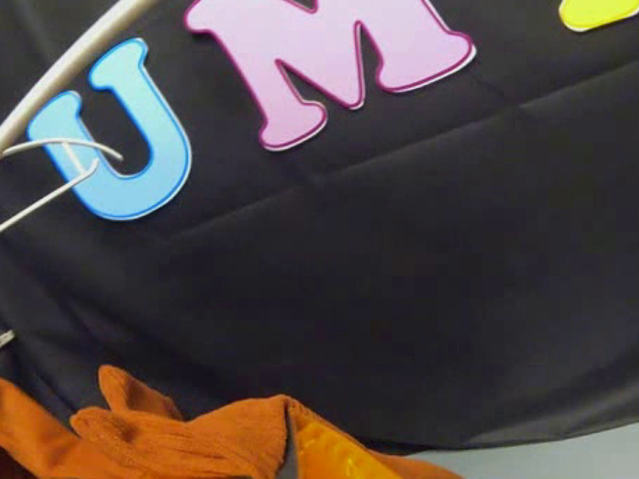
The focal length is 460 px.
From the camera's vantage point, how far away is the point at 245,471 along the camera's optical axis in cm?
9.6

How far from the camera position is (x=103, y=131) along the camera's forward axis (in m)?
0.675

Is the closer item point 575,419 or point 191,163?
point 191,163

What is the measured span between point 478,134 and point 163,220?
0.532 metres

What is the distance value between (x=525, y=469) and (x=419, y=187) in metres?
0.928

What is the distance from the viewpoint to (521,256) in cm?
67.8

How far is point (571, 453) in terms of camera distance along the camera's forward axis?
0.913 m

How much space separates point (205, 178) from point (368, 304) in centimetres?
36.1

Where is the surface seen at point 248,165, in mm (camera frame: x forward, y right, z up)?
(666, -107, 129)

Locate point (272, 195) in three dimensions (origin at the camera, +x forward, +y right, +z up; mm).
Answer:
(683, -72, 76)

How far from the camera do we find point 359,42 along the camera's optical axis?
21.65 inches

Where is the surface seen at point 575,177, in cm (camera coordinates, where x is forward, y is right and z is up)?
(60.4, 39.9, 9.9)

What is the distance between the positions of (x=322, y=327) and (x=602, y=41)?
28.19 inches

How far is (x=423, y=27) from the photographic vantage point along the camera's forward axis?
1.747 ft

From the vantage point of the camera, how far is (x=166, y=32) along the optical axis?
0.583m

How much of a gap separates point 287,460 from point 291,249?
0.624 meters

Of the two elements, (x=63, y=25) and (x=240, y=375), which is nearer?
(x=63, y=25)

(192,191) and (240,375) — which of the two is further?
(240,375)

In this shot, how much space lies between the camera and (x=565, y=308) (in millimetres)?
721

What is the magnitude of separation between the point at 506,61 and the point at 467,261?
350mm

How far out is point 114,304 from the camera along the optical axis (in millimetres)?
847
